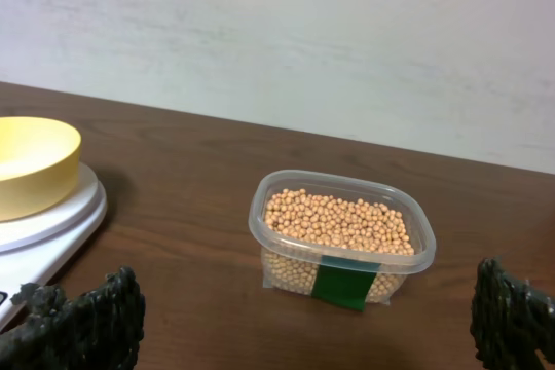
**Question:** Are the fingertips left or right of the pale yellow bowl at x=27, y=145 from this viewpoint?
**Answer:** right

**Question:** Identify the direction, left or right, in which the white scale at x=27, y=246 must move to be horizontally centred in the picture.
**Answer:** right

